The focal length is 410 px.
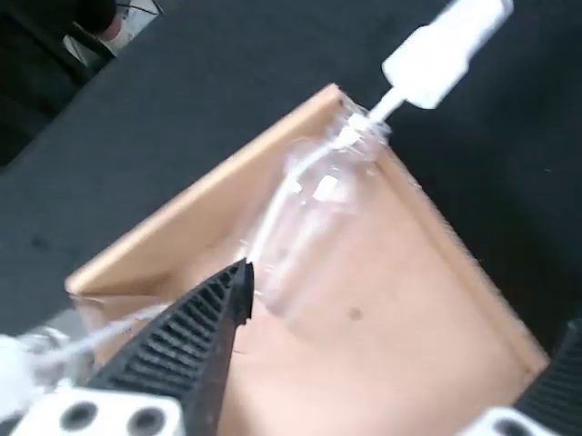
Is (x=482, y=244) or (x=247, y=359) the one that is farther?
(x=247, y=359)

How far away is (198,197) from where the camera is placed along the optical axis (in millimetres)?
181

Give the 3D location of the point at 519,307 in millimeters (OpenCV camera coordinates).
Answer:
(98, 39, 174)

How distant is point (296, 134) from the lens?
0.177 m

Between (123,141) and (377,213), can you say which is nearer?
(377,213)

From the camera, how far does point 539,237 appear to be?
174 mm

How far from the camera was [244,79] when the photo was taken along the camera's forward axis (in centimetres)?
24.5

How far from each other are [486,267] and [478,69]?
9.0 cm

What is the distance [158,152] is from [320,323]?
14.9 centimetres

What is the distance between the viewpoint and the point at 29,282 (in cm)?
30.1

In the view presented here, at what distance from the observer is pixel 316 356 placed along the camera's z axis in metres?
0.208

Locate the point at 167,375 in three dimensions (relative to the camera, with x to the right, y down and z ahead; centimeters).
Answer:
(-2.5, 3.5, 8.9)

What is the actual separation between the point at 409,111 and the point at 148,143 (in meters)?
0.165

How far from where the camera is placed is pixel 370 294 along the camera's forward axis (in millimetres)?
201

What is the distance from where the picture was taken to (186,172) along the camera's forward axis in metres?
0.255

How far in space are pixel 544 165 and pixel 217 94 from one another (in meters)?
0.177

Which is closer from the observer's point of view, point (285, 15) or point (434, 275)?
point (434, 275)
